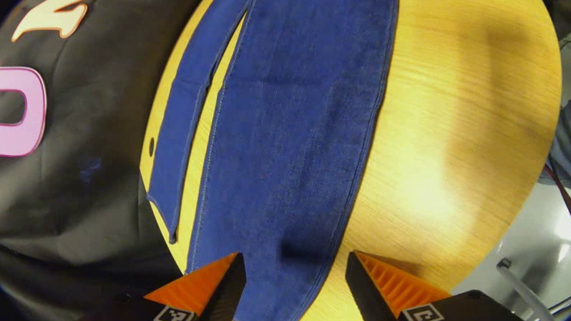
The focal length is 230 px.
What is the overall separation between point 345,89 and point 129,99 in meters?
0.59

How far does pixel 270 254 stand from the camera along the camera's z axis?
0.641ft

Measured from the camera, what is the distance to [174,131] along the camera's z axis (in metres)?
0.37

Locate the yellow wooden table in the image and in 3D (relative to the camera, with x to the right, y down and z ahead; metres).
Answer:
(467, 83), at (0.106, -0.053, 0.095)

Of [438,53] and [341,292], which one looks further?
[341,292]

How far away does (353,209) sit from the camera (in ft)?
0.48

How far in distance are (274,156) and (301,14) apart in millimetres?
170

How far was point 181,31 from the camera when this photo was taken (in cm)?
51.9

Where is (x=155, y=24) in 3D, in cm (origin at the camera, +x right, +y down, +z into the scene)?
(-33.7, -39.6, 41.6)

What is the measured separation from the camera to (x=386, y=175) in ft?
0.43

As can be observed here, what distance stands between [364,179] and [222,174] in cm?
17.0

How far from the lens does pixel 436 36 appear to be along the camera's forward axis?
0.11m

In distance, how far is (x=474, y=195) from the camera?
0.304ft

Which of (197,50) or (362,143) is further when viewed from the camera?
(197,50)

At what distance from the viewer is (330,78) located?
0.540 feet

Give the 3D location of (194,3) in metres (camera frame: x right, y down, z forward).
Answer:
(-0.269, -0.518, 0.476)

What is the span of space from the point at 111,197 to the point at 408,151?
2.431 feet
